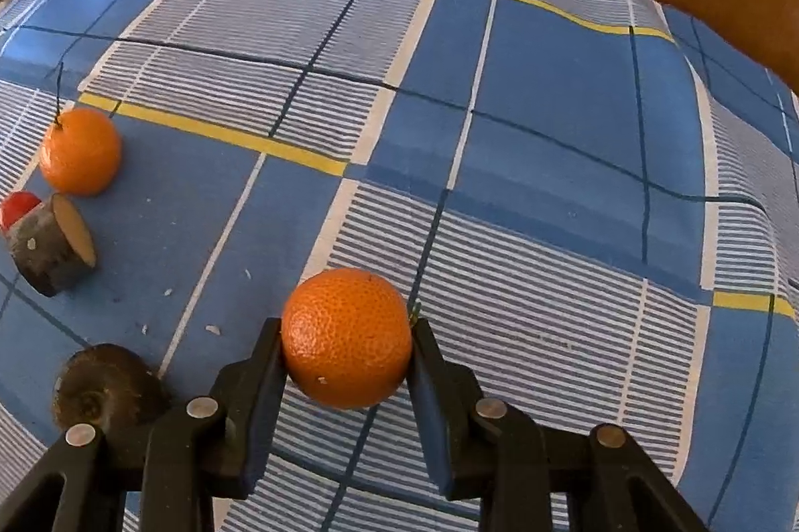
Left/right direction to push the small red fruit at [17, 203] to the orange at [348, 342]: right.
Looking at the image, the orange at [348, 342] is positioned relative to the small red fruit at [17, 203] in this vertical direction: down.
the depth move for the small red fruit at [17, 203] to reach the orange at [348, 342], relative to the camera, is closer
